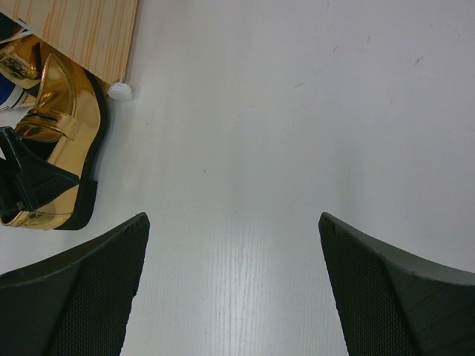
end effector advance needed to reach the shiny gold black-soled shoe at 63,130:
0.236 metres.
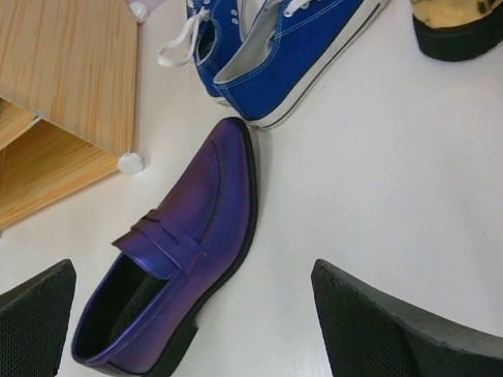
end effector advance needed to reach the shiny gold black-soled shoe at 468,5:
0.232 metres.
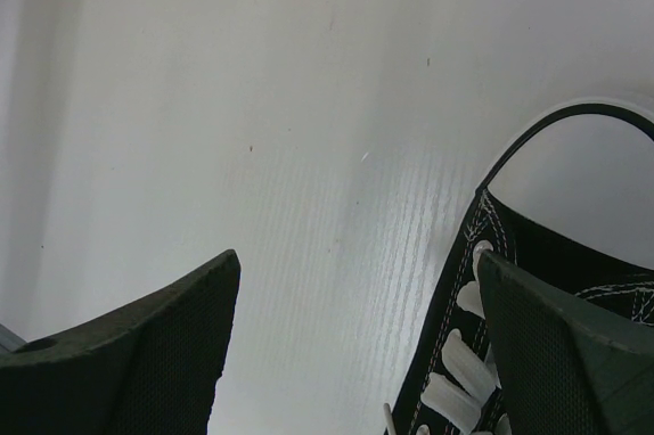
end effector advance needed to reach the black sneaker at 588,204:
0.014 metres.
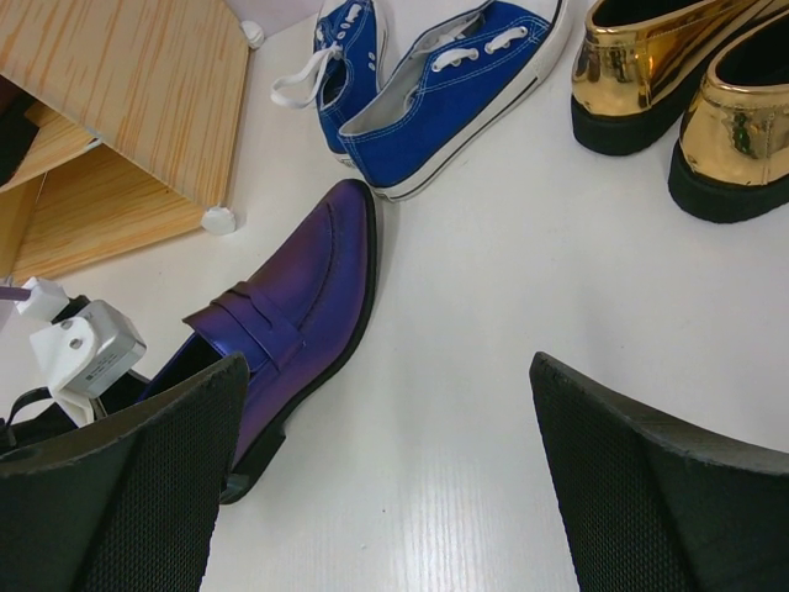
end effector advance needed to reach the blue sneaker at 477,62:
0.335 metres.
